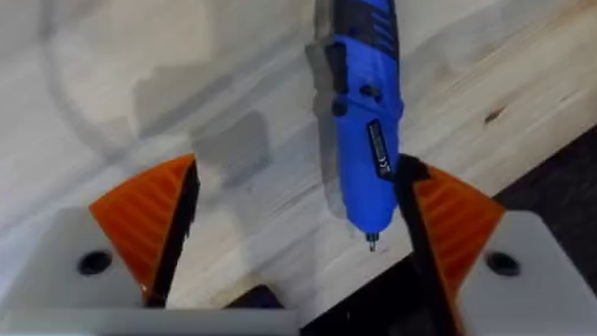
Where along the depth axis is the screwdriver at pixel (360, 86), counting from the camera? (in cm) 28.9 cm.
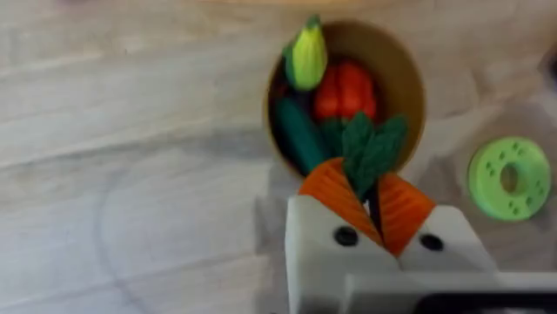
Where along the depth axis is point (492, 231), counting from the camera? (in cm) 37.0 cm.
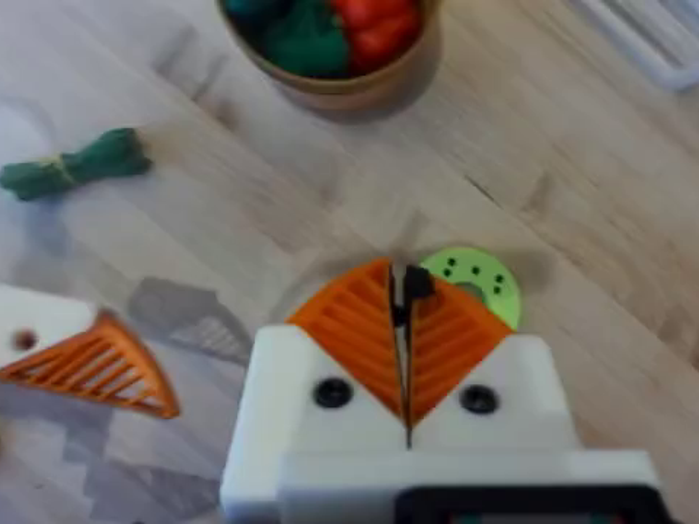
Where along the depth axis is point (6, 201), counting from the camera? (in cm) 41.6 cm.
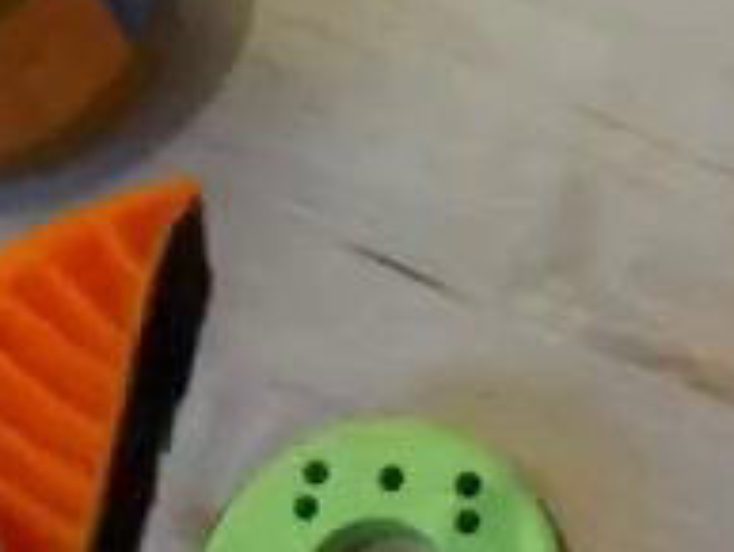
Where along the depth axis is point (294, 211), counting from the camera? (in cm) 40.3 cm.
